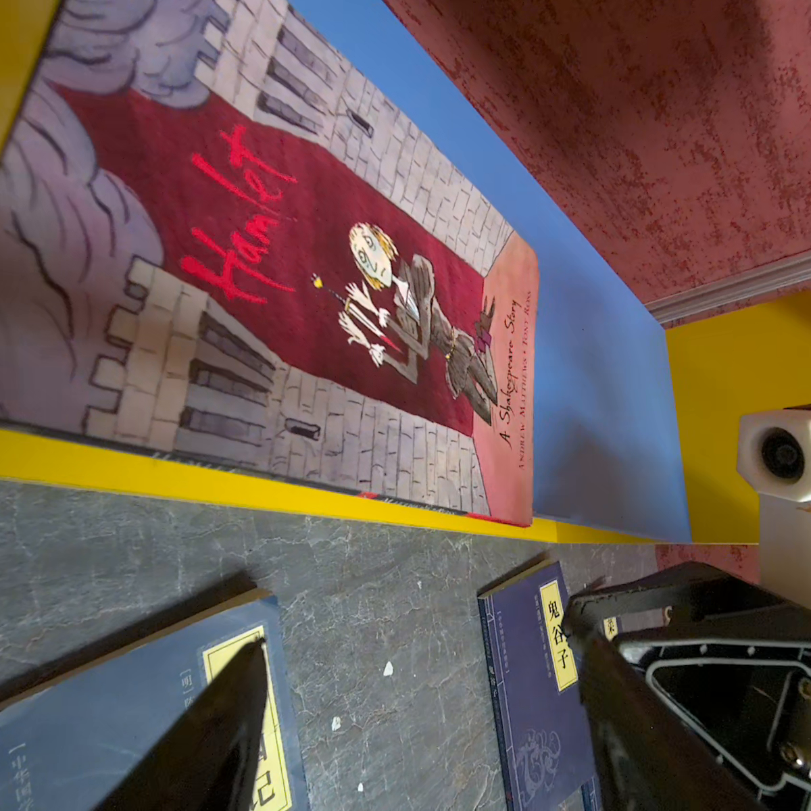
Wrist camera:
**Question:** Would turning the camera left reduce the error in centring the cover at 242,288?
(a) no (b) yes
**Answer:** b

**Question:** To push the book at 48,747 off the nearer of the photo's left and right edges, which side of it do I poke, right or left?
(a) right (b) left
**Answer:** a

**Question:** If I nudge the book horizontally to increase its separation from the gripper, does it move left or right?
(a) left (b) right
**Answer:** a

